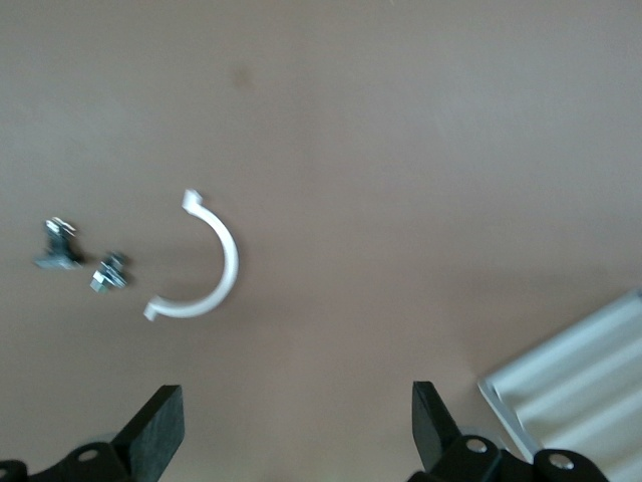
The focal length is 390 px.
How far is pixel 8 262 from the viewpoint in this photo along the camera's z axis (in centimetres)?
55.6

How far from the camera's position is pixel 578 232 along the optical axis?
0.550m

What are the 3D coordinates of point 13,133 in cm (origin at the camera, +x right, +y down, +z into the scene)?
(-41.9, -15.1, 52.0)

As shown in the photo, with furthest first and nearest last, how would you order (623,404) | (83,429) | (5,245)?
(83,429)
(5,245)
(623,404)

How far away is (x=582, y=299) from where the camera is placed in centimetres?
57.1

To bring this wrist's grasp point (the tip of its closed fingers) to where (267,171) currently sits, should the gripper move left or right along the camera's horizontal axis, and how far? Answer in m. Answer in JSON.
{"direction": "left", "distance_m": 0.067}

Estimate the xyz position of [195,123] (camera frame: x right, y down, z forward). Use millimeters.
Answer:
(-173, -164, 518)

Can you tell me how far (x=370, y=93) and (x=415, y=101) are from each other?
0.061 metres

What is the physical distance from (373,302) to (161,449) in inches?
18.08

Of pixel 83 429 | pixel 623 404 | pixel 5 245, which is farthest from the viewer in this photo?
pixel 83 429

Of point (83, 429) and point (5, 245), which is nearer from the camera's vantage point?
point (5, 245)

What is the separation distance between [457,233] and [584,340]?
0.796 ft

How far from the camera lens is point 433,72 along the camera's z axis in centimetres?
50.6

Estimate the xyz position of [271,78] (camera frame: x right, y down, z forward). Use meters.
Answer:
(-0.069, -0.218, 0.507)

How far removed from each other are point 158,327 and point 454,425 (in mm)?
546

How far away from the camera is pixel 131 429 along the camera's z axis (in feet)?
0.383

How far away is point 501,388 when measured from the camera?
57.2cm

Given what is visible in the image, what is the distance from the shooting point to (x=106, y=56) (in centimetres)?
50.1

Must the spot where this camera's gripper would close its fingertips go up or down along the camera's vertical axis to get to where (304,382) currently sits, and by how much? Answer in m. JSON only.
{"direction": "down", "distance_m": 0.148}

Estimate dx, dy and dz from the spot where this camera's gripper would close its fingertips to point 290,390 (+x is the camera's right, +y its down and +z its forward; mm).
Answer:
(-42, 161, 435)

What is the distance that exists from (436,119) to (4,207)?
0.610m

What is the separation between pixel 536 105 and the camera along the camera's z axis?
51.5cm

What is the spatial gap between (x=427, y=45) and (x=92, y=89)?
1.454 feet

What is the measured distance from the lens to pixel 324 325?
0.577 meters

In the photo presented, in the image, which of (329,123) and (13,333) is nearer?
(329,123)

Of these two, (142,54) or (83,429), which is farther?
(83,429)

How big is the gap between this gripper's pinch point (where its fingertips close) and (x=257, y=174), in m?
0.409
